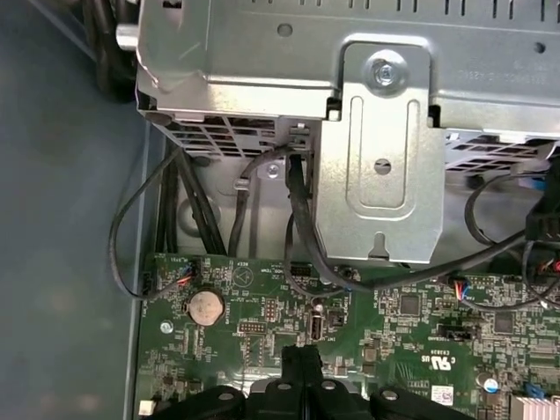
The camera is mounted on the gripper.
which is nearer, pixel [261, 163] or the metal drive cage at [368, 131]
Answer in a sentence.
The nearer one is the metal drive cage at [368, 131].
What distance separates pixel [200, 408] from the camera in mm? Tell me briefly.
89 millimetres or so.
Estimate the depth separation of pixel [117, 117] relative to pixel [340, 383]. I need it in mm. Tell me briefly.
65 millimetres behind.
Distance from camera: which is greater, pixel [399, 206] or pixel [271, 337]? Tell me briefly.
pixel [271, 337]
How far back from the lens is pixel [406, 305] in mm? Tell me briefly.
Roughly 211 millimetres from the viewpoint.
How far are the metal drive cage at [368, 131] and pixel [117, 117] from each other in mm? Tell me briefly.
Roughly 121 millimetres in a straight line.
